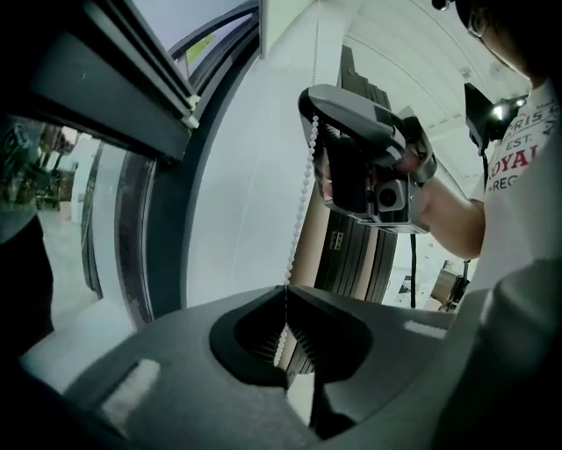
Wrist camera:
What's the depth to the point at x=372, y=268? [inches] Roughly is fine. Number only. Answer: 19
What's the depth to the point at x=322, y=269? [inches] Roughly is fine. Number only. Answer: 14
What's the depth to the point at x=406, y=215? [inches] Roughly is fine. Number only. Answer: 4
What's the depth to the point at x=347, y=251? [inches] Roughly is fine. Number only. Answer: 19
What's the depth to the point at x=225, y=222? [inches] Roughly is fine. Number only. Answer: 11
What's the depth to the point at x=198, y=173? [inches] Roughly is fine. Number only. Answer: 9
